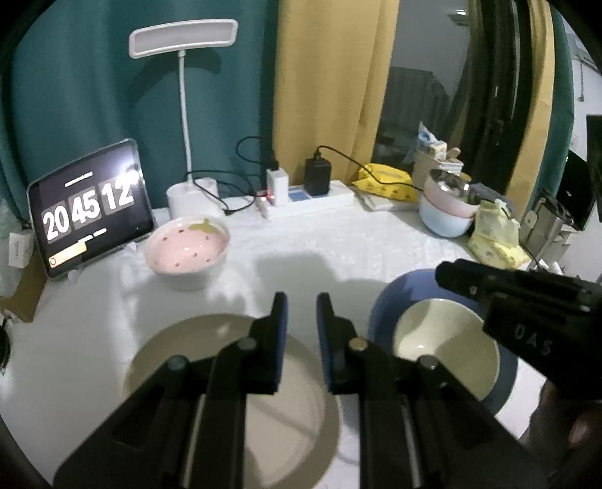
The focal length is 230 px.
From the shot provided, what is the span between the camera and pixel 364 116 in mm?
402

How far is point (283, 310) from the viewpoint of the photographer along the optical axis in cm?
10.2

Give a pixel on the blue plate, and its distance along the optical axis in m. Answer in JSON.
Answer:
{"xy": [380, 312], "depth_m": 0.183}

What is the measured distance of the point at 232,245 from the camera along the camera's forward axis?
355mm

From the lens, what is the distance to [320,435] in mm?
138

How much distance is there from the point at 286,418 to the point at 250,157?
0.436 meters

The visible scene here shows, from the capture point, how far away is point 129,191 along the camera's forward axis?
1.015ft

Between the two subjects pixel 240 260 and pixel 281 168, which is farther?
pixel 281 168

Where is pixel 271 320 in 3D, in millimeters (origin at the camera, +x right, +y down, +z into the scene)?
(-12, 33, 94)

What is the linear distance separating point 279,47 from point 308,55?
0.160 feet

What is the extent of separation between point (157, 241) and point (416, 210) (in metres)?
0.495

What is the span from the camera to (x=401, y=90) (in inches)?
28.65

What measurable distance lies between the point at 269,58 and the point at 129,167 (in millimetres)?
319

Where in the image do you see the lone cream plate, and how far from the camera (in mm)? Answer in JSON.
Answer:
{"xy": [181, 346], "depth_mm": 195}

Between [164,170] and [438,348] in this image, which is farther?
[164,170]

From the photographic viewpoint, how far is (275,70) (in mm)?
311

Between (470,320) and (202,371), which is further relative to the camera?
(470,320)

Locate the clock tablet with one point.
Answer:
(90, 211)

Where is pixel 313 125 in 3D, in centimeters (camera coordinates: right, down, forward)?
(2.7, -21.9, 39.1)

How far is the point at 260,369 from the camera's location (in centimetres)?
7.0
